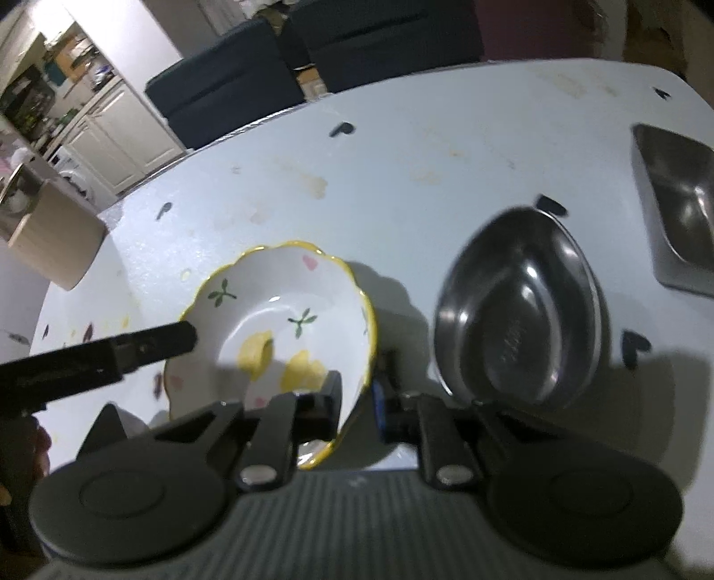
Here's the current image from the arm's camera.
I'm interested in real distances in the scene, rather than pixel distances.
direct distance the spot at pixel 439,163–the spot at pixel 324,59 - 52.8 cm
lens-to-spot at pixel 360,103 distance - 33.0 cm
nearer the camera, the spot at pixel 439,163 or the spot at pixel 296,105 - The spot at pixel 439,163
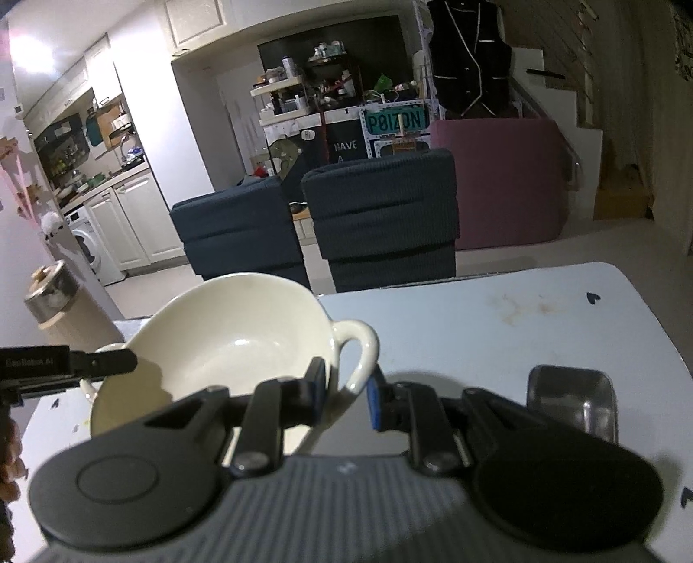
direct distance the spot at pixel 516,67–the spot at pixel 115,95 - 245.8 cm
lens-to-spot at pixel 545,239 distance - 171.3 cm
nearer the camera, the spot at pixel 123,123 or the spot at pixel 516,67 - The spot at pixel 516,67
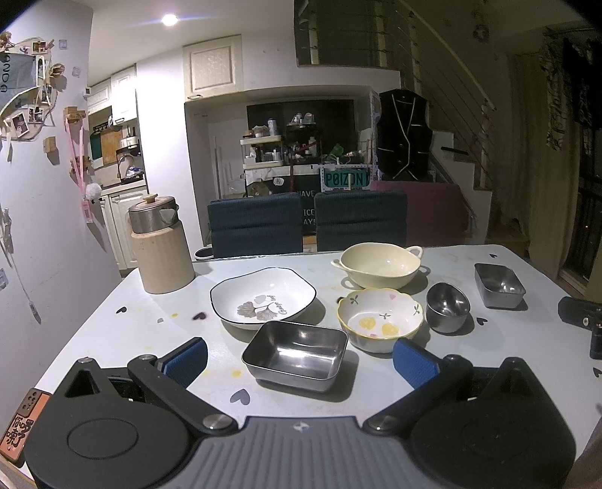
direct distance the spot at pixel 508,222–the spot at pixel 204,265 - 320.0 cm
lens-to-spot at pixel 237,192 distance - 251.6 cm
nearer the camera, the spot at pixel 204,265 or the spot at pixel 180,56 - The spot at pixel 204,265
